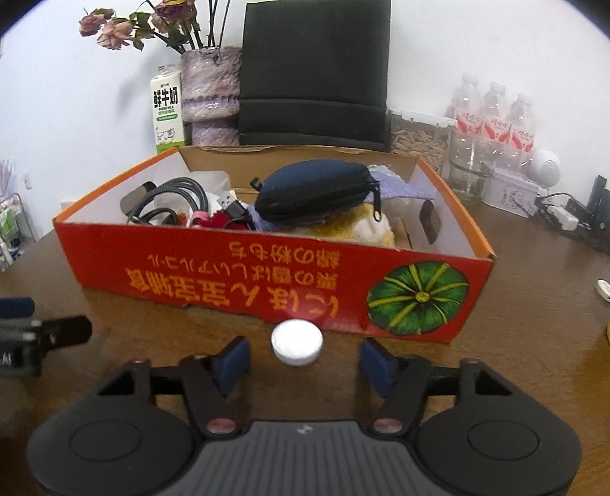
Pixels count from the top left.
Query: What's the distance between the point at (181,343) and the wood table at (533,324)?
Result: Around 11.1 in, point to point.
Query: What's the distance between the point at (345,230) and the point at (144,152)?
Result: Around 29.7 in, point to point.
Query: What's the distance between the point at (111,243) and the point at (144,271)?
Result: Around 1.3 in, point to point.
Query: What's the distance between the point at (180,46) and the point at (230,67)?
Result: Around 5.0 in, point to point.
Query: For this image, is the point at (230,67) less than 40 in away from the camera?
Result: yes
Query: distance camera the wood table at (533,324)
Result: That's 7.4 in.
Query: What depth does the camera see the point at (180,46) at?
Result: 14.8 in or so.
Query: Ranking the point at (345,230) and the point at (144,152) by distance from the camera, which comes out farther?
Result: I'd go with the point at (144,152).
